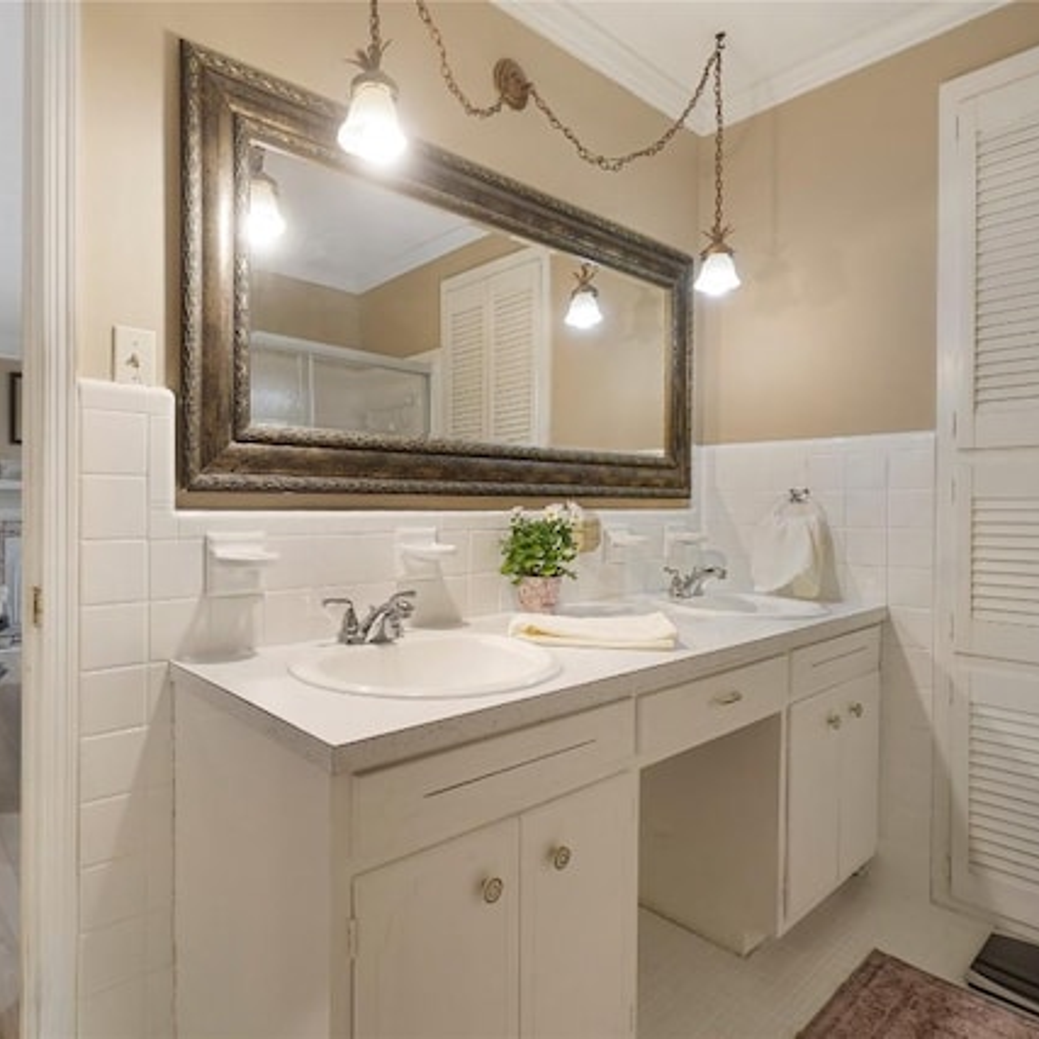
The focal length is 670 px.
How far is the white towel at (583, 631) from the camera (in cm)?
142.9
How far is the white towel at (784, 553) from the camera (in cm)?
210.9
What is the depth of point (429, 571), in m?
1.575
